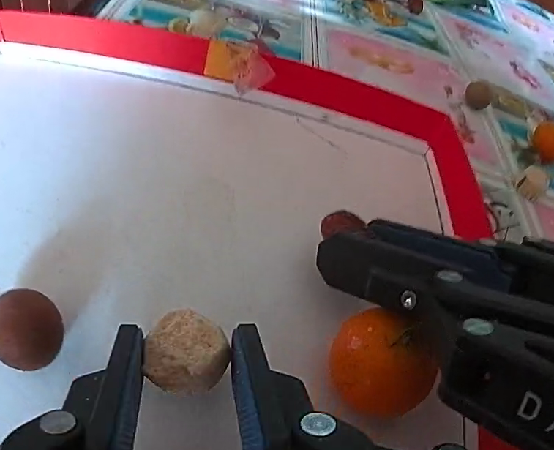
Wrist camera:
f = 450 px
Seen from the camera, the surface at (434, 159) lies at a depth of 9.3 inches.
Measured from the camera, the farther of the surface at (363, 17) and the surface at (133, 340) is the surface at (363, 17).
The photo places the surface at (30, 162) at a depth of 6.6 inches.
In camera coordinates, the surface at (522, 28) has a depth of 21.3 inches.
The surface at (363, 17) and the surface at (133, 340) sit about 14.6 inches from each other.
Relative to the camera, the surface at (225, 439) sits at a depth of 4.8 inches.
